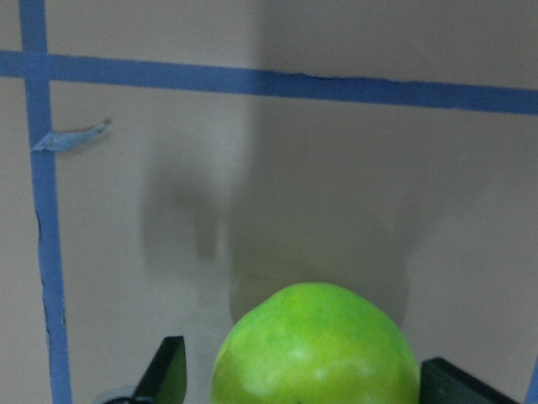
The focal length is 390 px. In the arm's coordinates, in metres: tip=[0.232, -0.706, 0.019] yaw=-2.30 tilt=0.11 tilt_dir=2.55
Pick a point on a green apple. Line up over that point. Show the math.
Green apple: at (316, 344)
Where the gripper would land: (301, 343)
Offset right in the picture ≈ 0.004 m
Offset up in the picture ≈ 0.009 m
Picture right, in the arm's axes = (cos(yaw), sin(yaw)) = (cos(-2.30), sin(-2.30)) = (-0.666, -0.746)
Picture up, in the arm's axes = (-sin(yaw), cos(yaw)) = (0.746, -0.666)
Move = offset right × picture right + offset up × picture up = 0.004 × (-0.666, -0.746) + 0.009 × (0.746, -0.666) = (0.004, -0.009) m
Goal = tip + move = (0.232, -0.706) + (0.004, -0.009) = (0.236, -0.715) m
Length of the move = √(0.004² + (-0.009)²) = 0.010 m
Lined up already (within 0.02 m)? 0.010 < 0.02, so yes
